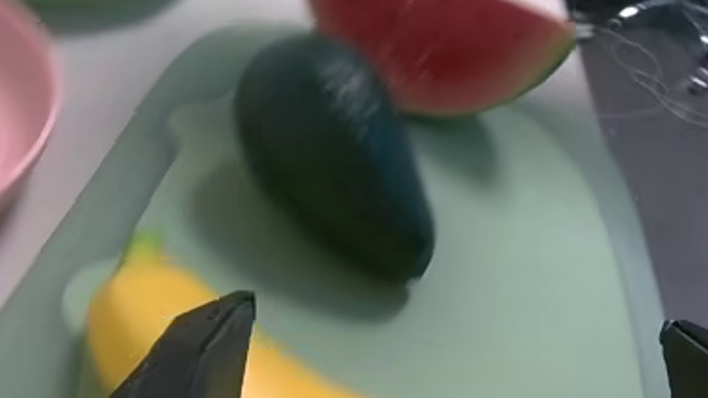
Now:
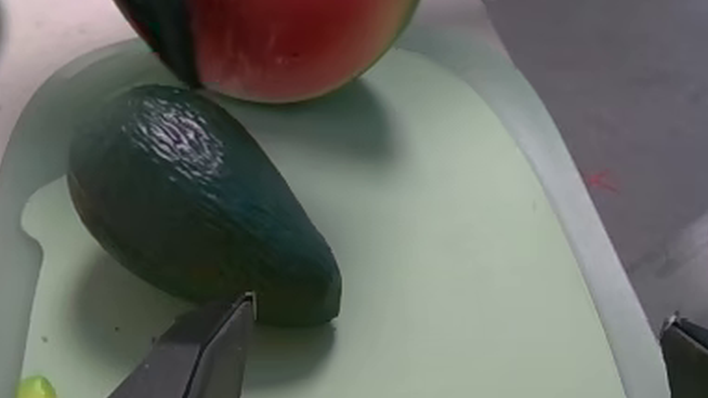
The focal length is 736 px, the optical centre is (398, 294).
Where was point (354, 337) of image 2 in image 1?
[425, 299]
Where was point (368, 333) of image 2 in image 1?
[438, 308]
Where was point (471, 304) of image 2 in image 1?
[531, 317]
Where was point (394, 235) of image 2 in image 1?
[478, 243]
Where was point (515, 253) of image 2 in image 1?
[579, 293]
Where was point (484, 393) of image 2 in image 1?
[526, 387]
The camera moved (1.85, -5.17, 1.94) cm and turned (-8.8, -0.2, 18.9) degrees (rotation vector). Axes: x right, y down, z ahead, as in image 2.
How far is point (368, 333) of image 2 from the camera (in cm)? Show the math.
In image 1: (438, 308)
Lens distortion: small
Without the rotation = (438, 308) rotated by (8.8, 0.2, -18.9) degrees = (425, 182)
Shift in y = 182 - 333 = -151 px
Pixels from centre = 182 - 294 = -112 px
Depth = (focal length * move down - pixels from centre * move ahead) / shift = (736 * (-5.17) - (-112) * 1.94) / (-151) = (-3805.12 - (-217.28)) / (-151) = -3587.84 / (-151) = 23.8 cm
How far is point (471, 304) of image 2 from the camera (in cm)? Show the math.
In image 1: (531, 317)
Lens distortion: small
Without the rotation = (531, 317) rotated by (8.8, 0.2, -18.9) degrees = (517, 160)
Shift in y = 160 - 304 = -144 px
Pixels from centre = 160 - 294 = -134 px
Depth = (focal length * move down - pixels from centre * move ahead) / shift = (736 * (-5.17) - (-134) * 1.94) / (-144) = (-3805.12 - (-259.96)) / (-144) = -3545.16 / (-144) = 24.6 cm
